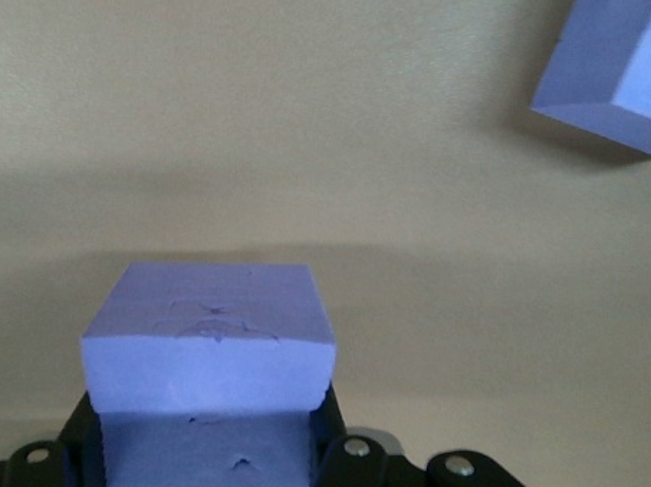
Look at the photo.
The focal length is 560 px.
how wide is the purple block at (188, 338), more than 3.6 inches? Answer in JSON. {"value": false}
What depth would a depth sensor at the camera report for the purple block at (188, 338) in inches? Answer in JSON. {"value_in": 5.0}
